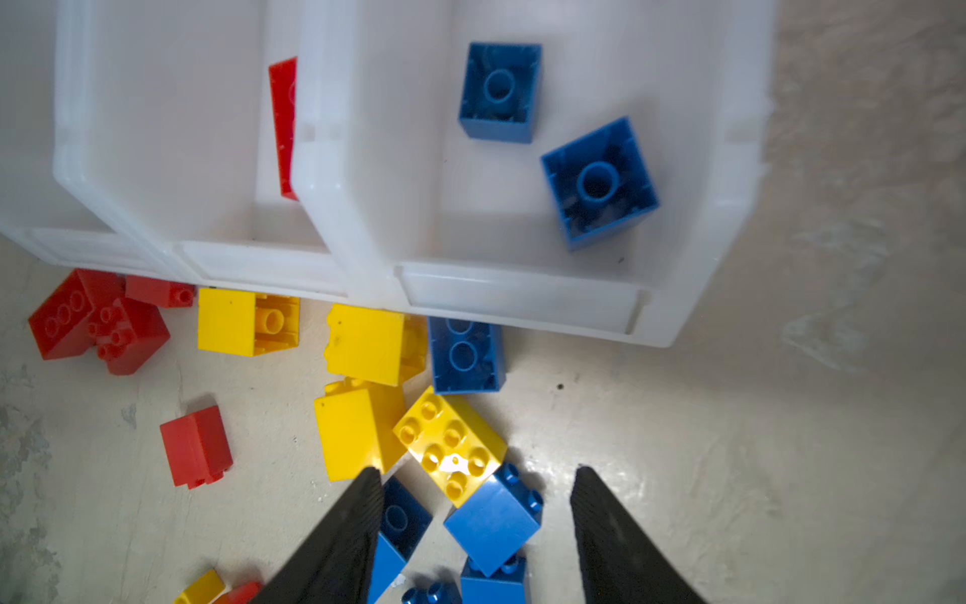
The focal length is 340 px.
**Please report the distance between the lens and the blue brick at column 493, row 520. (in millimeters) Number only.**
163

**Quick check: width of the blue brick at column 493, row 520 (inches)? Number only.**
1.7

